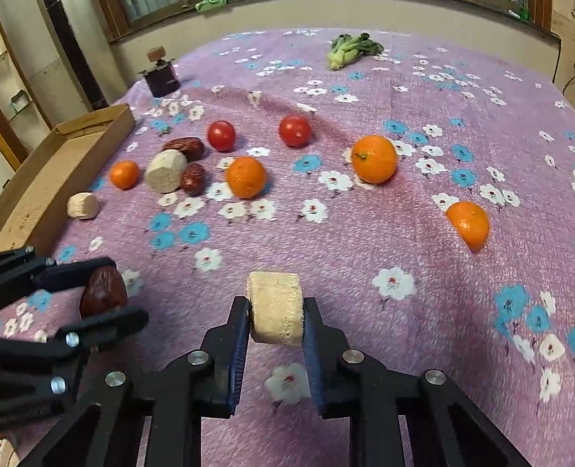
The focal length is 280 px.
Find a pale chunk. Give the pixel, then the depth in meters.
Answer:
(274,310), 0.105 meters

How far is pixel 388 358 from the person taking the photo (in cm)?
12.8

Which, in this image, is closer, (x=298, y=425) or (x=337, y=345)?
(x=337, y=345)

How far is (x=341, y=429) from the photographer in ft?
0.360

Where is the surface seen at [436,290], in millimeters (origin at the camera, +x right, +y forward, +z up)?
(88, 144, -33)

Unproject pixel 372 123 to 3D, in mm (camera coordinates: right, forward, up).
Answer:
(88, 257, 112)

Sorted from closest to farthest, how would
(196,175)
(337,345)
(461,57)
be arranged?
(337,345), (196,175), (461,57)

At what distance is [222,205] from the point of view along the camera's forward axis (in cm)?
21.5

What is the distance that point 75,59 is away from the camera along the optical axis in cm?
113.9

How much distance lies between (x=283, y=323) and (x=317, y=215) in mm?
104

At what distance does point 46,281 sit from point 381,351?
20.4cm

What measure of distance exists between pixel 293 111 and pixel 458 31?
1.169 m

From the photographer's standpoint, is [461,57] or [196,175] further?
[461,57]

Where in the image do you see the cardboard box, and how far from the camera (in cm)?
(55, 175), 30.6 cm

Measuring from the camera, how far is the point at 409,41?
44.6 centimetres

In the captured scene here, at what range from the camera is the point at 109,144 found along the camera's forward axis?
0.301 metres

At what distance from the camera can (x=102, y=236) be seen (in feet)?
0.707

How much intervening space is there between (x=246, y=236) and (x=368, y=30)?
0.625m

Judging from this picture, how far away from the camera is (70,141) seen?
1.220ft
